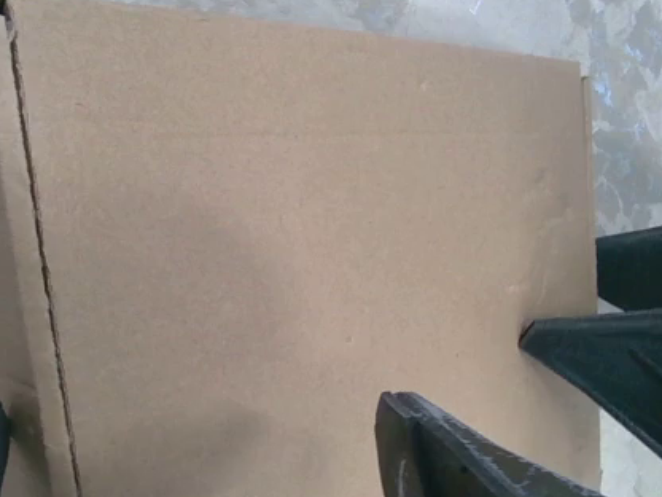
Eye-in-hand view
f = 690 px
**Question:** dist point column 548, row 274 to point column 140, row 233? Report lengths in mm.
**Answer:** 188

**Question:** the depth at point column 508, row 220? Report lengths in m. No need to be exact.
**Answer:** 0.26

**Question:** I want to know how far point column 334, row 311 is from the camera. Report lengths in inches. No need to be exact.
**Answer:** 7

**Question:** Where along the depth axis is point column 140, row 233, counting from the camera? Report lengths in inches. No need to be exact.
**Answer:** 6

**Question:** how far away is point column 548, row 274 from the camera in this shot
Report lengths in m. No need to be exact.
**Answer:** 0.28

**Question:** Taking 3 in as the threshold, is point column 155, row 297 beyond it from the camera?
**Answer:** Yes.

